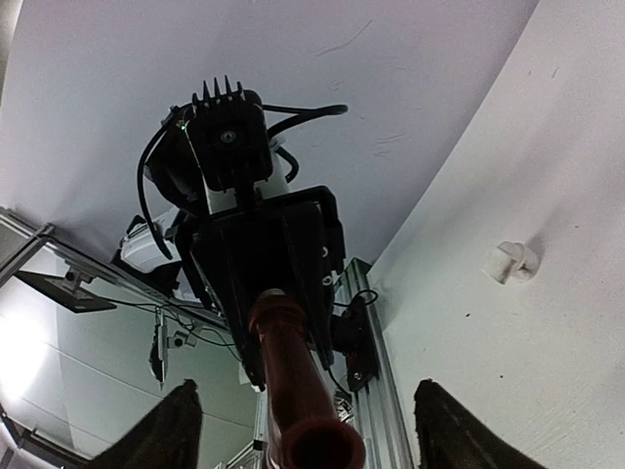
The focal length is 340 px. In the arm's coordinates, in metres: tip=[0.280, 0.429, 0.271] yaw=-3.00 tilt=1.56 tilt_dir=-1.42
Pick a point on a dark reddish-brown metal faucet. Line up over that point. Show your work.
Dark reddish-brown metal faucet: at (309, 439)
Where the gripper would land: (312, 403)
Gap right in the picture: about 0.011 m
Gap up in the picture: about -0.020 m
Picture right, in the arm's axes = (cos(yaw), sin(yaw)) = (cos(-3.00), sin(-3.00)) = (-0.990, -0.141)
Picture up, in the arm's axes = (-sin(yaw), cos(yaw)) = (0.141, -0.990)
Move = gap right * picture right + gap up * picture up = 0.011 * (-0.990, -0.141) + (-0.020) * (0.141, -0.990) = (-0.014, 0.018) m
Goal = tip + move = (0.280, 0.429) + (-0.014, 0.018) = (0.266, 0.447) m
Length of the move = sqrt((-0.014)^2 + 0.018^2) = 0.023 m
Lined up to begin with (within 0.02 m)? 0.023 >= 0.02, so no
